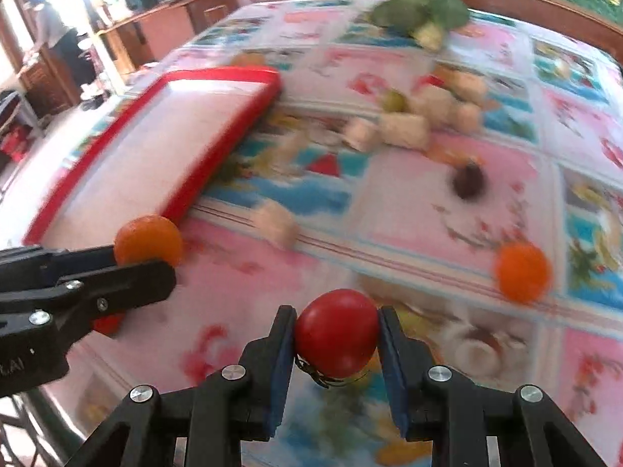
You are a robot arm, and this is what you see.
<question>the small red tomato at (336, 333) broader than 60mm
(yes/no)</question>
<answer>no</answer>
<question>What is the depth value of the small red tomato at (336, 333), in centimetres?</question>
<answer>10cm</answer>
